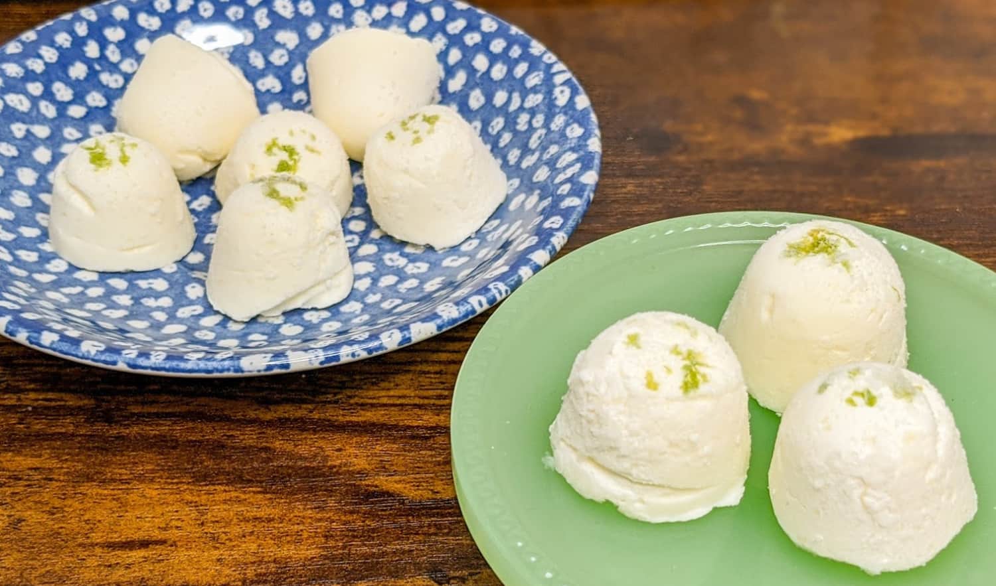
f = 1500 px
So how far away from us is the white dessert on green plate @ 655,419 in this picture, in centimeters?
around 31.4 centimeters
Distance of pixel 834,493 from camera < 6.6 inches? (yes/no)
no
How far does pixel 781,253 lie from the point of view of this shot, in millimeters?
around 342 millimeters
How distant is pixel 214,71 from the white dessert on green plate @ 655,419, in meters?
around 0.203 meters
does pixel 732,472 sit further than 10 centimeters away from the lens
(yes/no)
yes
